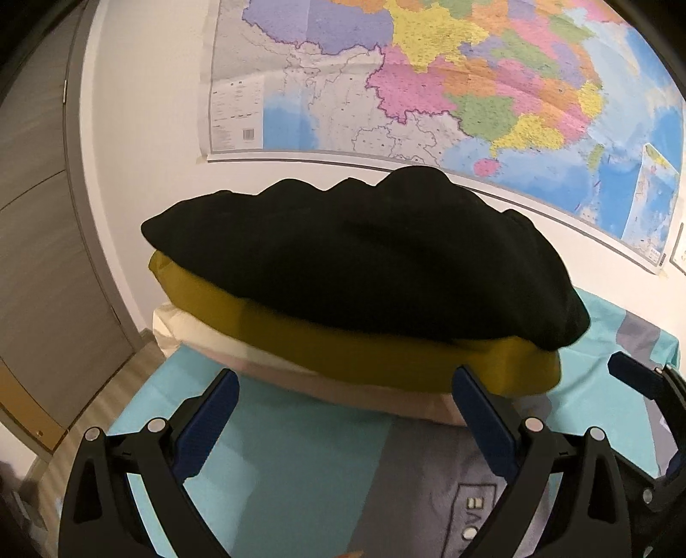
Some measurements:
camera depth of the large coloured map near x=450, y=86 (millimeters) ... 217
the folded black garment near x=365, y=262 depth (millimeters) ... 141
distance from camera to the mustard-yellow garment near x=343, y=343 (millimeters) ... 150
point x=413, y=366 compared to point x=204, y=269, nearer ... point x=413, y=366
distance between the folded black garment near x=365, y=262 and point x=494, y=165 (millimeters) ... 250
estimated 3D distance, the large coloured map near x=450, y=86 to point x=413, y=366 (millimeters) ... 305
distance from the mustard-yellow garment near x=343, y=343 to point x=204, y=269 (millimeters) ... 117
